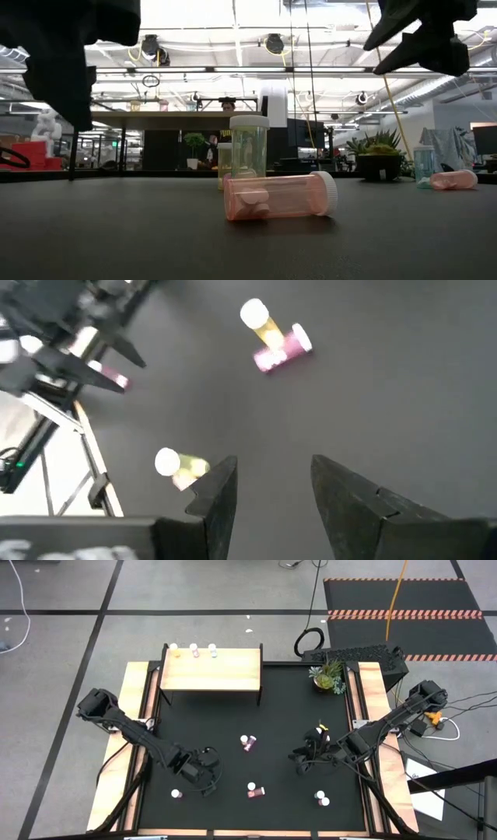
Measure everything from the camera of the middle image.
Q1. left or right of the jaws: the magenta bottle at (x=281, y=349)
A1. right

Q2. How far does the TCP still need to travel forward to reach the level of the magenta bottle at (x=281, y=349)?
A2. about 20 centimeters

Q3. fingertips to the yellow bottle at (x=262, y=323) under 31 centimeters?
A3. yes

